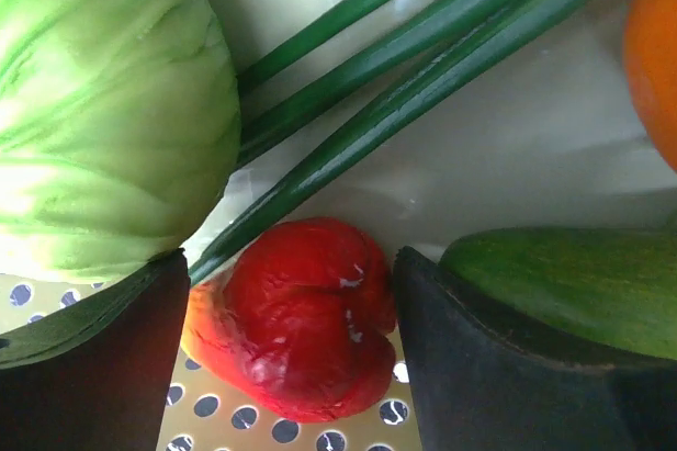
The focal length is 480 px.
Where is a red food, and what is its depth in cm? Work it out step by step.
Position in the image: (290, 319)
Edge pixels: (289, 223), (289, 418)
Size in the image = 418 - 223 = 195 px
Physical size ~ 5.4 cm
Depth = focal length * physical size / size in the image = 480 * 5.4 / 195 = 13.3 cm
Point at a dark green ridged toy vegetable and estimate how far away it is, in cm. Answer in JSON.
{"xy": [652, 292], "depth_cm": 9.2}
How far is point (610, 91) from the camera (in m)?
0.112
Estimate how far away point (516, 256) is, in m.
0.114
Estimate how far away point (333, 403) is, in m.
0.126
